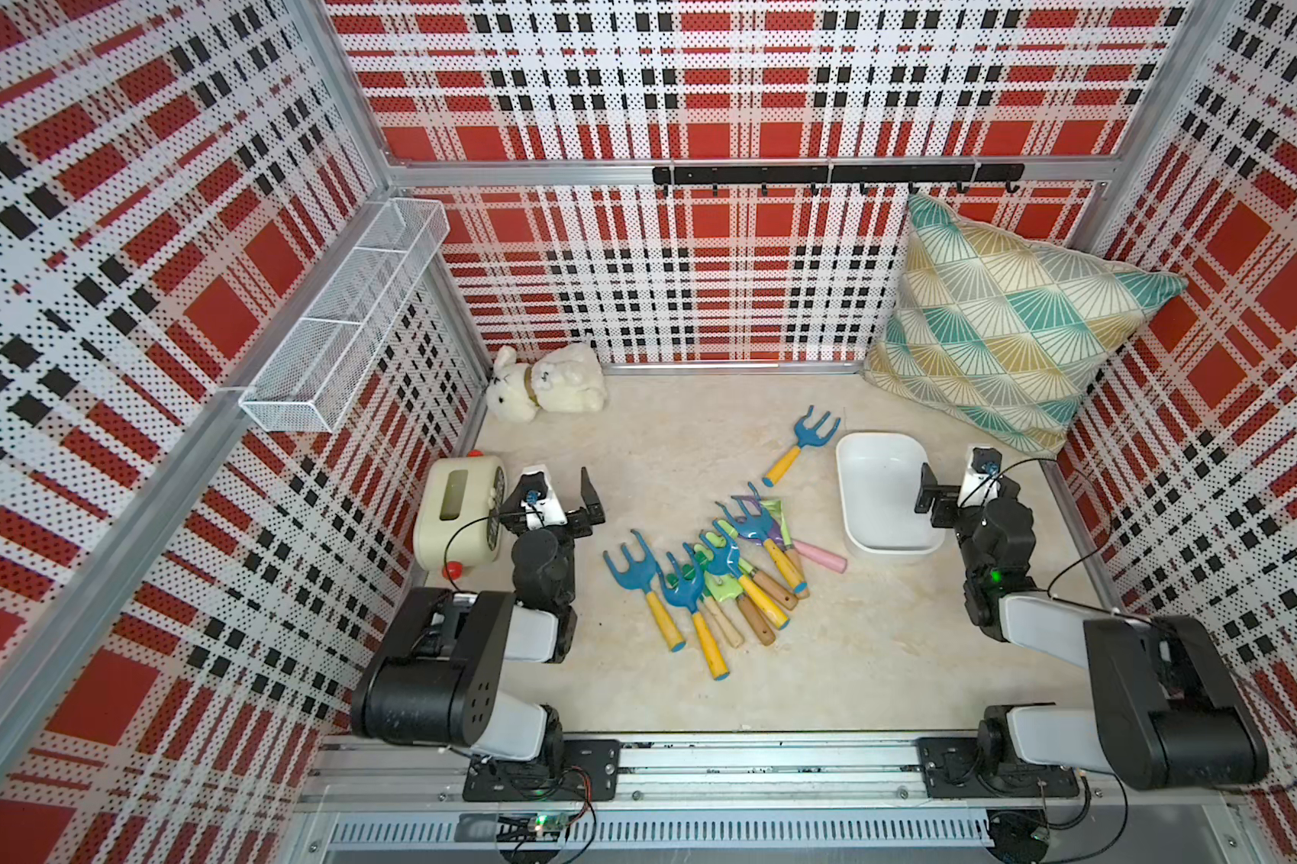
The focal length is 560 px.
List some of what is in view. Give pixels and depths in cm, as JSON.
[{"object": "teal yellow patterned pillow", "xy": [983, 324], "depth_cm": 94.0}, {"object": "black hook rail", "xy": [967, 175], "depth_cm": 91.1}, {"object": "white plush bunny toy", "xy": [566, 377], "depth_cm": 106.9}, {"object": "white wire mesh shelf", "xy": [315, 373], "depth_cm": 70.7}]
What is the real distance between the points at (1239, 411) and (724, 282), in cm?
82.7
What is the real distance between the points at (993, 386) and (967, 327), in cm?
11.8
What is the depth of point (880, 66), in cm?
81.3
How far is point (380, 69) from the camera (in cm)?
81.1
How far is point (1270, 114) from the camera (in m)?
0.69
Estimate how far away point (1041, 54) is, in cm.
80.5
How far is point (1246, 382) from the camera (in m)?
0.72
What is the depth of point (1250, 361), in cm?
71.9
